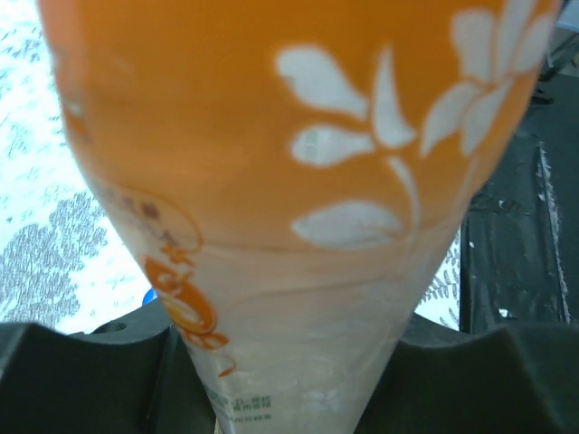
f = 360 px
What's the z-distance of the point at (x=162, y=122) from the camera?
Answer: 0.04 metres
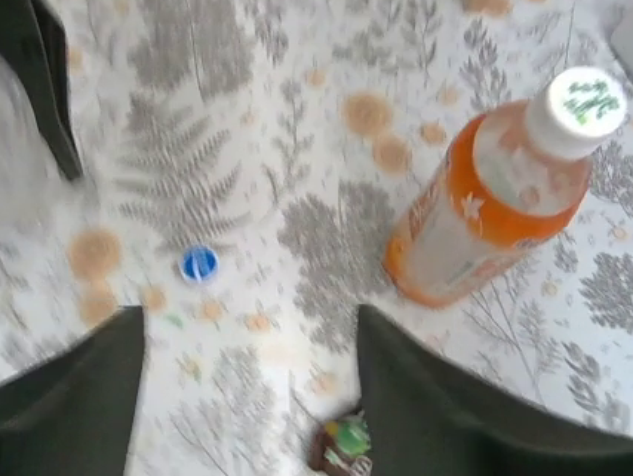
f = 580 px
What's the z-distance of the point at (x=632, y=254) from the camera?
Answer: 0.45 metres
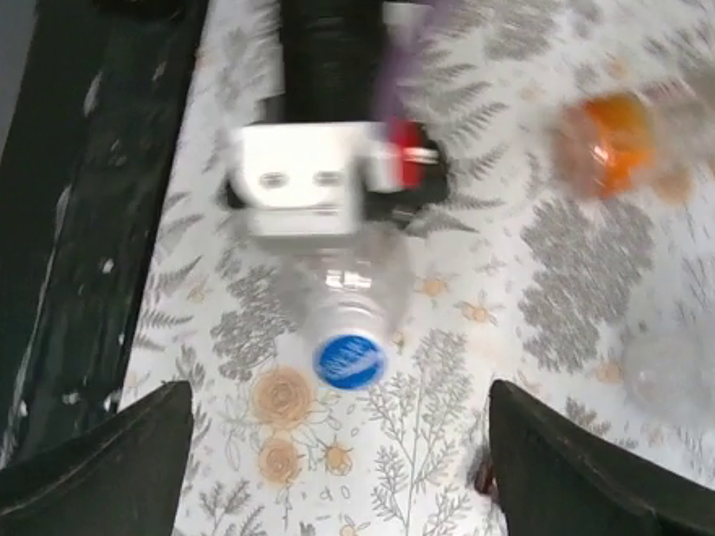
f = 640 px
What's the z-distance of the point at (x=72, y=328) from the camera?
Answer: 0.44 metres
